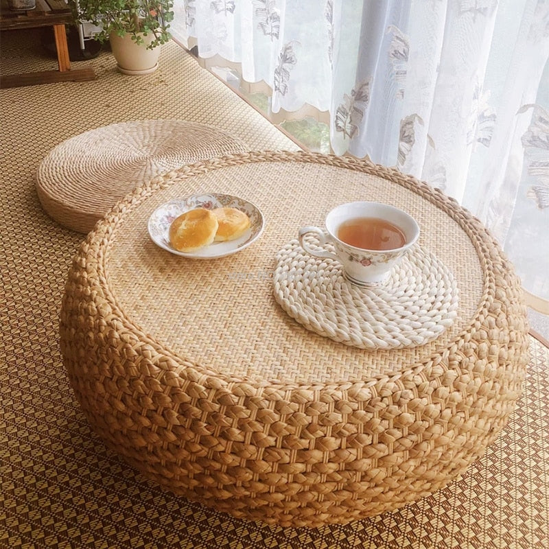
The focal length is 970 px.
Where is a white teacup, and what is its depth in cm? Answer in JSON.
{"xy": [372, 236], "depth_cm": 105.6}
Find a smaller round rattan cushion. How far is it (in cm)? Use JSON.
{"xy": [121, 165], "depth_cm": 164.1}
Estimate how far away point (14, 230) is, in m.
1.614
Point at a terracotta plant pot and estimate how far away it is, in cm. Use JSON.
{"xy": [134, 55], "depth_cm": 224.3}
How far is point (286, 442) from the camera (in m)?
0.937
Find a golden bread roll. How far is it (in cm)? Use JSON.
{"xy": [193, 230], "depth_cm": 111.1}
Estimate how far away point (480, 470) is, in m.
1.192
